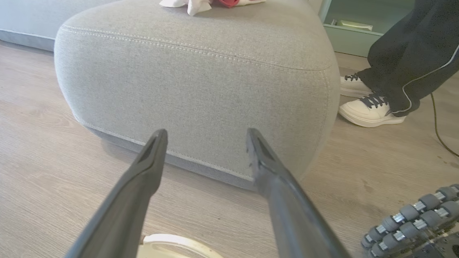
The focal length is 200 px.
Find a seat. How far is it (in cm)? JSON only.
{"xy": [197, 72], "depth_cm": 31.0}
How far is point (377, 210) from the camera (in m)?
0.476
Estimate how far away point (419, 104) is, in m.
0.703
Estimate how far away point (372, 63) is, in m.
0.802
